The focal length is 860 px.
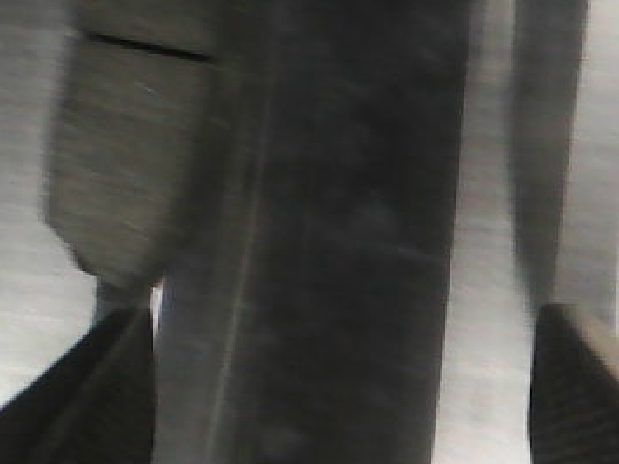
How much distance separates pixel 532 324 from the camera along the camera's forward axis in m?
0.20

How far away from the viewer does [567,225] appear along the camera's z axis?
19.2cm

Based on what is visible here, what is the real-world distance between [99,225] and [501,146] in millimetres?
95

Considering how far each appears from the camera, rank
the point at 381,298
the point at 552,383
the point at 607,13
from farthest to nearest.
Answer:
the point at 381,298 → the point at 607,13 → the point at 552,383

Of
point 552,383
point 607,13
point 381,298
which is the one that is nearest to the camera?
point 552,383

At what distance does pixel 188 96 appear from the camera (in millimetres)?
191

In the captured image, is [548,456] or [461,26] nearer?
[548,456]

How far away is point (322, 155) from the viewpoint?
19.6 centimetres

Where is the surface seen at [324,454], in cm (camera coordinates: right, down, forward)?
(0.4, 5.3, 21.1)

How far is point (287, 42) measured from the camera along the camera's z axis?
191 millimetres

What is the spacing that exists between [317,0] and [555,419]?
0.377ft

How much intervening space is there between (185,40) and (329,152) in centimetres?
4.1

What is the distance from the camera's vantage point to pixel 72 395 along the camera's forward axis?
9.1 centimetres

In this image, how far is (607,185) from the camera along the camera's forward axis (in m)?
0.19

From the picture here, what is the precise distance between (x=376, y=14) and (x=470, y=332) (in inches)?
3.00

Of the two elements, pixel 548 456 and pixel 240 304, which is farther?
pixel 240 304

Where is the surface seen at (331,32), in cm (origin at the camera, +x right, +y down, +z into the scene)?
(0.5, -4.5, 19.0)

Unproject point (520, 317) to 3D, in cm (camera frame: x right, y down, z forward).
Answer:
(4.9, 2.0, 19.8)

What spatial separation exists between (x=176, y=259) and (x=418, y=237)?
5.8 centimetres

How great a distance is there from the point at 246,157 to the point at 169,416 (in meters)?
0.07

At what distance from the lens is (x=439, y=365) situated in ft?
0.67

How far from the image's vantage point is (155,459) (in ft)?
0.73

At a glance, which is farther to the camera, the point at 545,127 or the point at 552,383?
the point at 545,127
